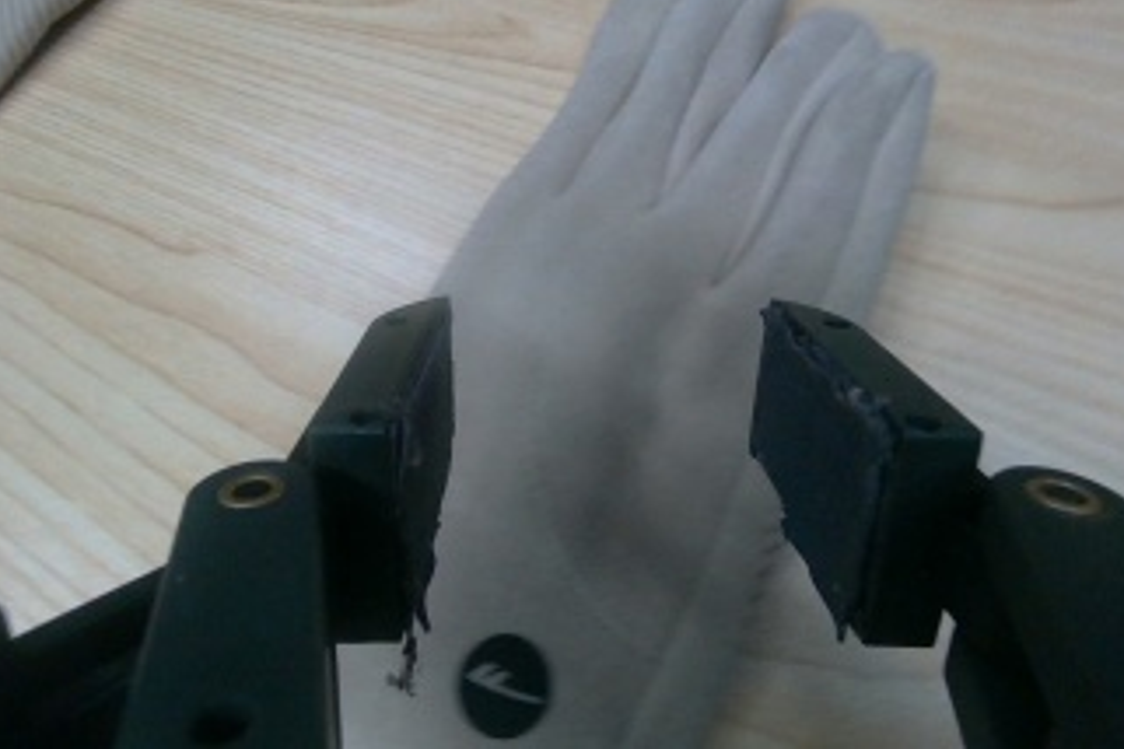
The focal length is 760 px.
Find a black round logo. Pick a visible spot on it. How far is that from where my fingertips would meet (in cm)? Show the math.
Where the fingertips would meet: at (591, 372), depth ≈ 11.2 cm
Black round logo: at (502, 670), depth ≈ 11.4 cm
Ahead = object depth - fingertip depth = 11.4 - 11.2 = 0.2 cm
Right of the fingertips ≈ -1.3 cm
Down from the fingertips ≈ 4.5 cm
Straight-line distance = √(ahead² + right² + down²) = √(0.2² + (-1.3)² + 4.5²) = 4.7 cm
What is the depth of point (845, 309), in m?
0.15
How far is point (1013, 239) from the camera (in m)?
0.16
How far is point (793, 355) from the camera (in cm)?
9.0
